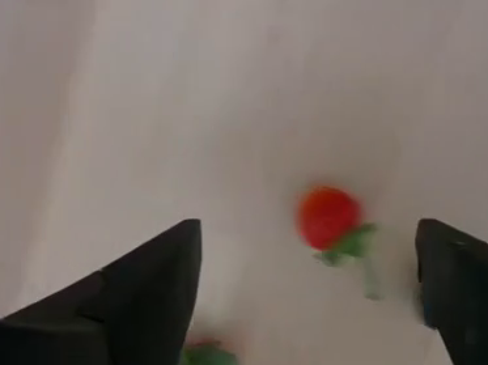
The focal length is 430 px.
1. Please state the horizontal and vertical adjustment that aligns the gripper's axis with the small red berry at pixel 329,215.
Right: 1.7 centimeters, down: 2.2 centimeters.
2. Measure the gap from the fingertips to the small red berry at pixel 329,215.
Roughly 6.4 centimeters.
